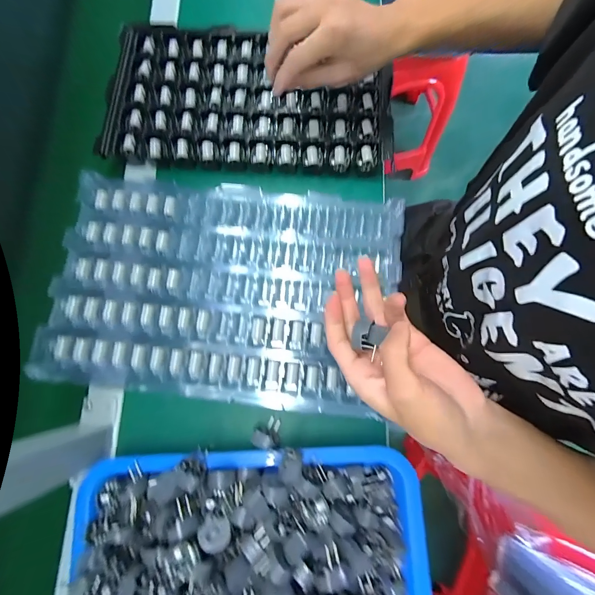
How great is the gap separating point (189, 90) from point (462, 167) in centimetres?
123.0

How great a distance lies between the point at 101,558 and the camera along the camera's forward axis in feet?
0.883

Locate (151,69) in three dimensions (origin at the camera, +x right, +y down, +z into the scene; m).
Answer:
(-0.194, -0.303, 0.410)

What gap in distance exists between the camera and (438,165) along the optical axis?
1284 mm

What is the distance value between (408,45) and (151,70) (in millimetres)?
326

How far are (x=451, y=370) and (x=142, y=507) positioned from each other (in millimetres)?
308

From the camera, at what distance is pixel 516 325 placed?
0.209 m

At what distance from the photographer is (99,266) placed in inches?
13.15

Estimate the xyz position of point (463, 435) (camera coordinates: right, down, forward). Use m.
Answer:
(0.117, 0.097, 0.217)

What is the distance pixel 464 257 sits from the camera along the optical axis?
0.266 meters

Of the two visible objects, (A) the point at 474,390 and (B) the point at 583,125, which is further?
(A) the point at 474,390

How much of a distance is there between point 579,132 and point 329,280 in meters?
0.213

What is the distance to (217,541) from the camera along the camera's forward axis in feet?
0.917

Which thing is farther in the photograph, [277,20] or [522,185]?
[277,20]

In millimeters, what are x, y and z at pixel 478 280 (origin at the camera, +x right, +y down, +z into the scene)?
(149, -14, 255)

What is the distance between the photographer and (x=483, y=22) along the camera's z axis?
30.0 centimetres

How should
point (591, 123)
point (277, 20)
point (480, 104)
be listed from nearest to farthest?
point (591, 123) → point (277, 20) → point (480, 104)

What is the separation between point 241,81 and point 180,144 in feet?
0.394

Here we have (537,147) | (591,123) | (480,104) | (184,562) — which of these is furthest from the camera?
(480,104)

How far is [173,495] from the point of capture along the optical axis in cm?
27.9

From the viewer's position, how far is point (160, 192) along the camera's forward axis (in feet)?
1.161

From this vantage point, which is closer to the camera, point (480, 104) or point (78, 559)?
point (78, 559)

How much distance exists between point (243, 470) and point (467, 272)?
10.94 inches
